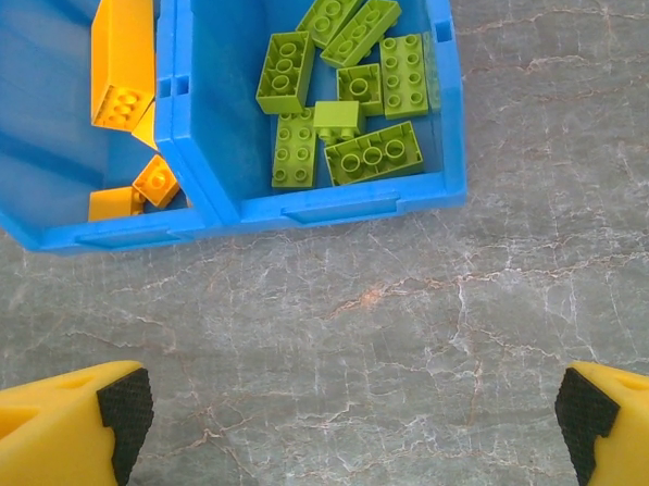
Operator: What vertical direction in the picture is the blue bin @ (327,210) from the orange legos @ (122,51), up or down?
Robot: down
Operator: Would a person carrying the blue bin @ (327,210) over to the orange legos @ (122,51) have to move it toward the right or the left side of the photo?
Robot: left
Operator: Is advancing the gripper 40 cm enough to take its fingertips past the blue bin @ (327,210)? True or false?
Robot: True.
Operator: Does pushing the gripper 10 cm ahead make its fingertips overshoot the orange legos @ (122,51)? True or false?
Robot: False.
